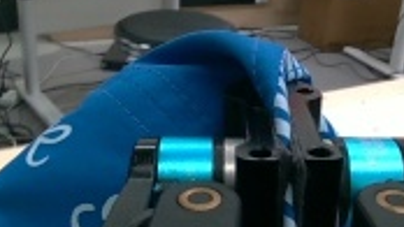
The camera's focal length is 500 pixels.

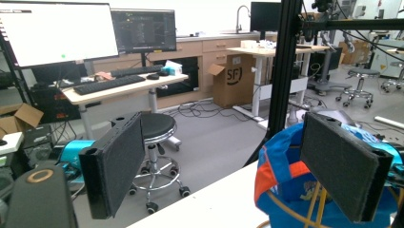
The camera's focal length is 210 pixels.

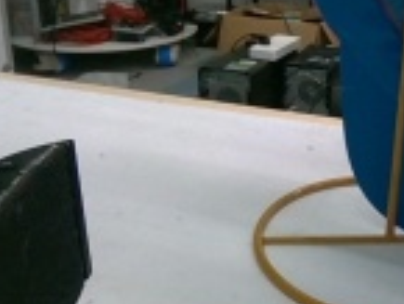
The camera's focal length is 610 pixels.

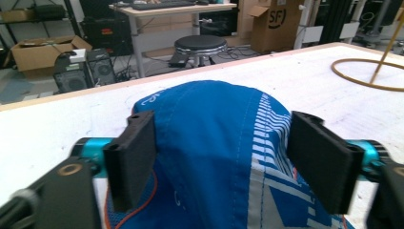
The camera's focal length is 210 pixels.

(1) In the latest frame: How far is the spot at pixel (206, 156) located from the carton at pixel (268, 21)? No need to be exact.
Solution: The distance separating the spot at pixel (206, 156) and the carton at pixel (268, 21) is roughly 260 centimeters.
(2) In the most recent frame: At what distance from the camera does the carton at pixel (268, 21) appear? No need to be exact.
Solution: From where the picture was taken, the carton at pixel (268, 21) is about 233 centimeters away.
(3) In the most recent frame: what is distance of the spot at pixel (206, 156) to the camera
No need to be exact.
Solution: The distance from the camera to the spot at pixel (206, 156) is 8 centimeters.
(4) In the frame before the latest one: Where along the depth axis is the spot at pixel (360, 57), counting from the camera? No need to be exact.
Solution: The depth of the spot at pixel (360, 57) is 32 centimeters.
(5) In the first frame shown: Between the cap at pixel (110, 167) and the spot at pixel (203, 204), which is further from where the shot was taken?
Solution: Depth comparison of the spot at pixel (203, 204) and the cap at pixel (110, 167): the farther is the cap at pixel (110, 167).
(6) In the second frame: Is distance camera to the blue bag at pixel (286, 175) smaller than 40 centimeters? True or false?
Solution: True
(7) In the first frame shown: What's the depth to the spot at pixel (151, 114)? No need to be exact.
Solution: The image puts the spot at pixel (151, 114) at a depth of 16 centimeters.
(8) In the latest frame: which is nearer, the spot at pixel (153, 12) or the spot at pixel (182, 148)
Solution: Between the spot at pixel (153, 12) and the spot at pixel (182, 148), the one that comes first in depth is the spot at pixel (182, 148).
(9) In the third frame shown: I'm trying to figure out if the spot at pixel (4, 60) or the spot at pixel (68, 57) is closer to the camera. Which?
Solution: From the camera's viewpoint, the closer of the spot at pixel (4, 60) and the spot at pixel (68, 57) is the spot at pixel (4, 60).
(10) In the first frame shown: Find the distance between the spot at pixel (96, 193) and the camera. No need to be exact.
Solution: From the lens, the spot at pixel (96, 193) is about 15 centimeters away.
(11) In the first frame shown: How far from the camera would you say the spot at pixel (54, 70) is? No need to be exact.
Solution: Measured from the camera, the spot at pixel (54, 70) is 221 centimeters away.
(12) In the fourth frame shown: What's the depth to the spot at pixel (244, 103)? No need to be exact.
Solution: The distance between the lens and the spot at pixel (244, 103) is 11 centimeters.
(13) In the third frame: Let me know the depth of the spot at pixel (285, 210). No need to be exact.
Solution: Measured from the camera, the spot at pixel (285, 210) is 38 centimeters away.
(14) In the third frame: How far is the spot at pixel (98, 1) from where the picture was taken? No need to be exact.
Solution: The image puts the spot at pixel (98, 1) at a depth of 292 centimeters.
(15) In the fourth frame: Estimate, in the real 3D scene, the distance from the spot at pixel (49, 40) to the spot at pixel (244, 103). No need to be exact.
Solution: The segment joining the spot at pixel (49, 40) and the spot at pixel (244, 103) has a length of 272 centimeters.
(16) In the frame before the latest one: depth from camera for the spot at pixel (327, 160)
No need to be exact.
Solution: The spot at pixel (327, 160) appears at a camera distance of 45 centimeters.
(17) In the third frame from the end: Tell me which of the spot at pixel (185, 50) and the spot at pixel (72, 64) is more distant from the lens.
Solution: Of the spot at pixel (185, 50) and the spot at pixel (72, 64), the camera is farther from the spot at pixel (185, 50).
